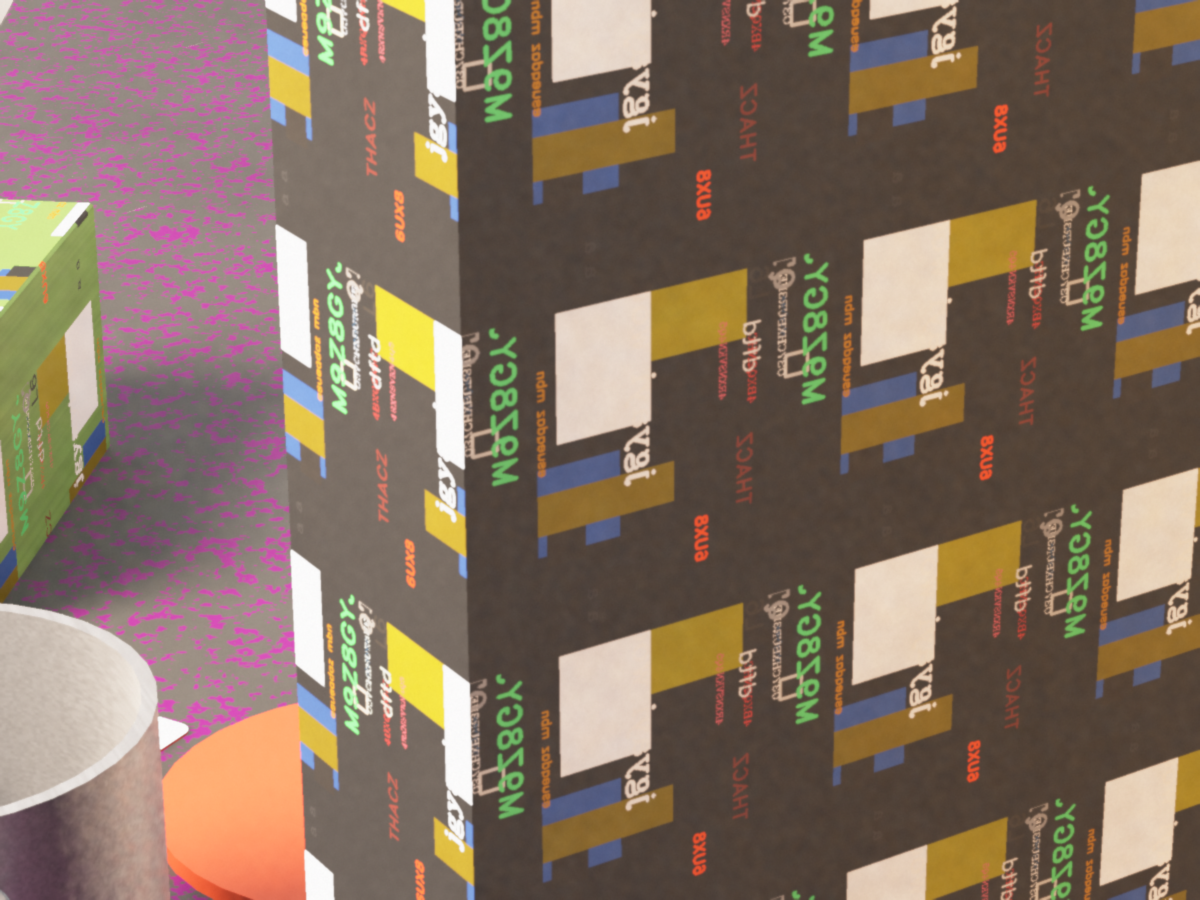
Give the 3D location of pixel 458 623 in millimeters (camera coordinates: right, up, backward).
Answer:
(-20, -25, -495)

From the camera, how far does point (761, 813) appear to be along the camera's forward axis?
1.761 ft

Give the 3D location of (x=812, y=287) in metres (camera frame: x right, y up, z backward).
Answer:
(0.031, 0.024, -0.506)

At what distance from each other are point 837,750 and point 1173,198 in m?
0.101

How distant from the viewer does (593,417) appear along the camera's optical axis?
0.492 meters

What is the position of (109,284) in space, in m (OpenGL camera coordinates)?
(-0.154, 0.052, -1.084)

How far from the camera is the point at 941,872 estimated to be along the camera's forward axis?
56.4 centimetres

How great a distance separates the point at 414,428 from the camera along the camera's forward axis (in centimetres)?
49.3

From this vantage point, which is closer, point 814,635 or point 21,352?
point 814,635

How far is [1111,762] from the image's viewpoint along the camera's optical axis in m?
0.577

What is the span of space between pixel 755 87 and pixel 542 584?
7.7cm

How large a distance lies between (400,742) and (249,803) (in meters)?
0.260

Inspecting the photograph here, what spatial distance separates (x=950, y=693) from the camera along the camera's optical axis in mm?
551

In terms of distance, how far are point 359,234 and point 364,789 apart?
0.093m

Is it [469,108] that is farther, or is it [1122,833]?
[1122,833]

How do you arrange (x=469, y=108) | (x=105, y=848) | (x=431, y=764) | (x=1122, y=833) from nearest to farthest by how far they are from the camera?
(x=469, y=108), (x=431, y=764), (x=1122, y=833), (x=105, y=848)

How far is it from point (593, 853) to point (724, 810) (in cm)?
2.4

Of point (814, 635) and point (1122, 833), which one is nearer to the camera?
point (814, 635)

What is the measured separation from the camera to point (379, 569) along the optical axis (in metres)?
0.513

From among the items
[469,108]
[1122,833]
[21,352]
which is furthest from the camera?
[21,352]

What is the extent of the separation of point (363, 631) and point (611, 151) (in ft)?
0.295

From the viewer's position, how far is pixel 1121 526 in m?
0.559

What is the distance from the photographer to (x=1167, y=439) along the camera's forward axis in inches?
21.98
